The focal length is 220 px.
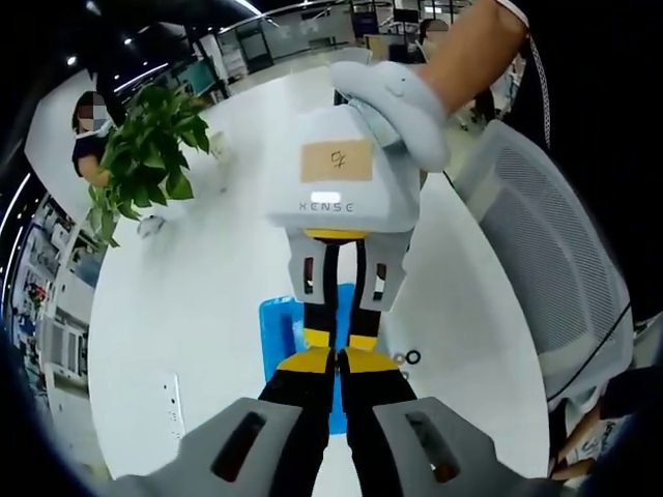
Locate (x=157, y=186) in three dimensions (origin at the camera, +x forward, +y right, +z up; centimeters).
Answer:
(32.4, -36.3, 12.7)

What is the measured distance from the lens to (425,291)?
0.28 metres

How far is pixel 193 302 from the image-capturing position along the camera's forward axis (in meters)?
0.33

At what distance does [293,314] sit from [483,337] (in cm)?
26.5

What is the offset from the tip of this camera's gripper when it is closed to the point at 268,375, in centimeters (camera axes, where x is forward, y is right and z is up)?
(9.4, -7.9, -8.4)

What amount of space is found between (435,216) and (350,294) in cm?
20.3

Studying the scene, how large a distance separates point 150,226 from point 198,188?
18.7 centimetres

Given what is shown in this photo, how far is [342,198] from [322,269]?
0.09 m

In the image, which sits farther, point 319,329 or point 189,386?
point 189,386

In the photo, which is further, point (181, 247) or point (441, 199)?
point (181, 247)

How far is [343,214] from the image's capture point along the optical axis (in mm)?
72

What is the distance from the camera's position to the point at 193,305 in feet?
1.08

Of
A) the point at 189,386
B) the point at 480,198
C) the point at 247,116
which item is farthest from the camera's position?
the point at 247,116

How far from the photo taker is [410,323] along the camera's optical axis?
0.858 feet

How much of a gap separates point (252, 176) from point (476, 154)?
0.49m

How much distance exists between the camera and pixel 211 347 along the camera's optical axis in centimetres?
28.4

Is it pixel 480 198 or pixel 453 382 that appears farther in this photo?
pixel 480 198

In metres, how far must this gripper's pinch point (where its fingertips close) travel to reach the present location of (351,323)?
0.04

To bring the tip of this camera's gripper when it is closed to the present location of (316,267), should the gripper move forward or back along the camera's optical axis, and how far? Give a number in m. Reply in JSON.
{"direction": "forward", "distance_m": 0.036}

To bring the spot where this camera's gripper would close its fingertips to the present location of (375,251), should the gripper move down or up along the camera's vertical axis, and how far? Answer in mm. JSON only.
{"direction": "up", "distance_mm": 57}

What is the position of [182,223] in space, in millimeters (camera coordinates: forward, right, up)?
(460, -392, 67)

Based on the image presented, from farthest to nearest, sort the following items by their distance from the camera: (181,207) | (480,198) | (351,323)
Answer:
(181,207), (480,198), (351,323)

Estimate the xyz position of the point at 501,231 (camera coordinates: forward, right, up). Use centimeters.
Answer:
(33.3, 32.1, 3.4)

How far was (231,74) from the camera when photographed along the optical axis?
3712 mm

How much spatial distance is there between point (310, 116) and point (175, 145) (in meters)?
0.45

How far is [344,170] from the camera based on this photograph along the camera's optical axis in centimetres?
7.1

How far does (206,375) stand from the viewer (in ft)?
0.85
